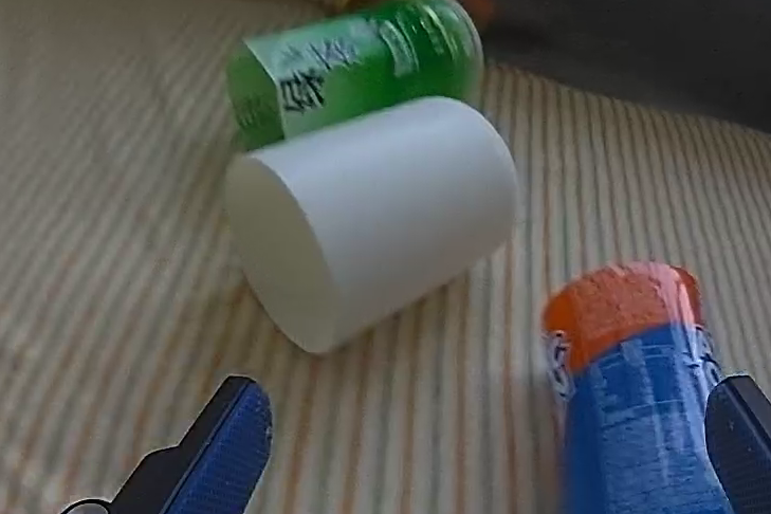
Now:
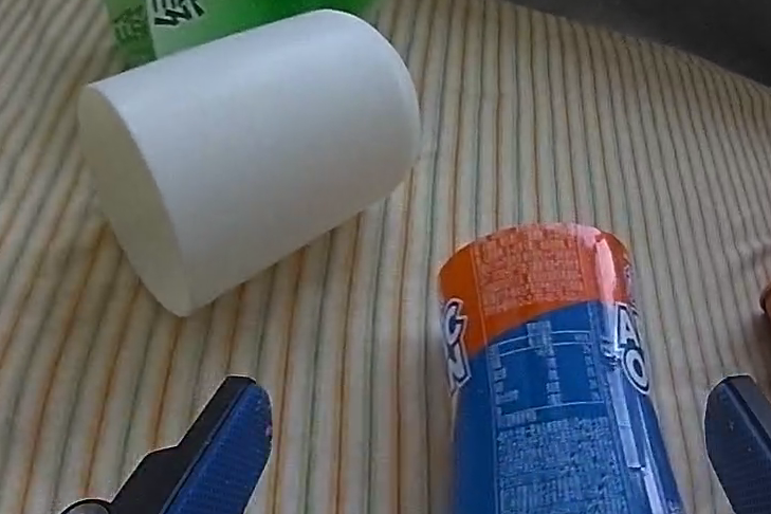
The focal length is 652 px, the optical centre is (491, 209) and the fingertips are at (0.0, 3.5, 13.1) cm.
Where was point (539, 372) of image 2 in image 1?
[633, 379]
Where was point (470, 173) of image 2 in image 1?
[558, 239]
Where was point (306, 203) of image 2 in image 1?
[430, 256]
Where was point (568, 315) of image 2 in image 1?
[655, 334]
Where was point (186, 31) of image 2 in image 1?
[311, 116]
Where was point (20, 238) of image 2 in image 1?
[164, 290]
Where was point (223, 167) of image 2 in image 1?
[366, 224]
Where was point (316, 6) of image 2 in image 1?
[424, 94]
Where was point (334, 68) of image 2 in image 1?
[446, 142]
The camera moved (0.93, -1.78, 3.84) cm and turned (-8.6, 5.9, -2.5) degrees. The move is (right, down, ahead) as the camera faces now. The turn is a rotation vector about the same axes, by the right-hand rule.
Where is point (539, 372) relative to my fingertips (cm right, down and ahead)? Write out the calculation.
In image 1: (633, 379)
Lens distortion: small
Without the rotation = (633, 379) rotated by (8.6, -5.9, 2.5) degrees = (556, 280)
Parallax in y = 280 - 372 = -92 px
Pixels from centre = 280 - 209 = 71 px
Depth = (focal length * move down - pixels from centre * move ahead) / parallax = (652 * (-1.78) - 71 * 3.84) / (-92) = (-1160.56 - 272.64) / (-92) = -1433.2 / (-92) = 15.6 cm
Right of the camera = (x - centre x) * depth / focal length = (539 - 491) * 15.6 / 652 = 1.1 cm
Down from the camera = (y - centre y) * depth / focal length = (372 - 209) * 15.6 / 652 = 3.9 cm
Offset = (right, down, depth) - fingertips = (1.1, 3.9, 15.6) - (0.0, 3.5, 13.1) = (1.1, 0.4, 2.5) cm
If I closed now, would that point be between the fingertips? no
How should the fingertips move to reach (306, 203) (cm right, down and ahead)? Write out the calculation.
In image 1: (430, 256)
Lens distortion: too large to triangulate
Depth by eye: about 18.3 cm
Right of the camera = (x - centre x) * depth / focal length = (306 - 491) * 18.3 / 652 = -5.2 cm
Down from the camera = (y - centre y) * depth / focal length = (203 - 209) * 18.3 / 652 = -0.2 cm
Offset = (right, down, depth) - fingertips = (-5.2, -0.2, 18.3) - (0.0, 3.5, 13.1) = (-5.2, -3.7, 5.2) cm
If I closed now, would that point be between the fingertips? no
